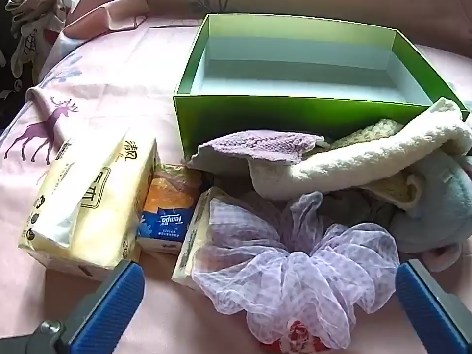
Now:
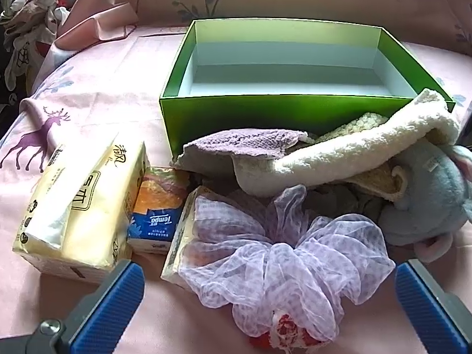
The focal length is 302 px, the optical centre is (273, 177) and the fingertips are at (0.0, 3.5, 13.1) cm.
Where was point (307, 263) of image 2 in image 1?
[324, 273]
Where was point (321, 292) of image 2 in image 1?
[337, 303]
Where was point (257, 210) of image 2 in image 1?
[271, 214]
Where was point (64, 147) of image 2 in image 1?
[73, 141]
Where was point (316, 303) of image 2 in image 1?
[332, 313]
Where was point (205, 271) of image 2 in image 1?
[220, 277]
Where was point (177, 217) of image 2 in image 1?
[188, 218]
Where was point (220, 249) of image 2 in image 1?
[235, 254]
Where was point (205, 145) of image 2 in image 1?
[221, 146]
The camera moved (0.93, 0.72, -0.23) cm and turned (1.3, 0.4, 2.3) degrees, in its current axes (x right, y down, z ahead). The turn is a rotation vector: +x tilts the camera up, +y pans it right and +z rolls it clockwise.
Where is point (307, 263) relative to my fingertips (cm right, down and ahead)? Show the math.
Match in image 1: (324, 273)
Lens distortion: small
Corrected for the turn = (324, 273) rotated by (-1.3, -0.4, -2.3) degrees = (326, 278)
Disparity in x = 326 - 307 = 19 px
Pixels from centre = 326 - 273 = 53 px
Depth = (focal length × move right - pixels from centre × move ahead) / disparity = (302 × 0.93 - 53 × (-0.23)) / 19 = (280.86 - (-12.19)) / 19 = 293.05 / 19 = 15.4 cm
Right of the camera ≈ 1.8 cm
Down from the camera ≈ 4.6 cm
Offset = (right, down, depth) - fingertips = (1.8, 4.6, 15.4) - (0.0, 3.5, 13.1) = (1.8, 1.1, 2.3) cm
Would the fingertips close on that exact spot? no
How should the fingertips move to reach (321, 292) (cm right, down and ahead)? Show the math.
Match in image 1: (337, 303)
Lens distortion: too large to triangulate
Estimated depth ≈ 12.9 cm
Right of the camera ≈ 2.2 cm
Down from the camera ≈ 5.3 cm
Offset = (right, down, depth) - fingertips = (2.2, 5.3, 12.9) - (0.0, 3.5, 13.1) = (2.2, 1.8, -0.2) cm
Would the fingertips close on that exact spot? maybe
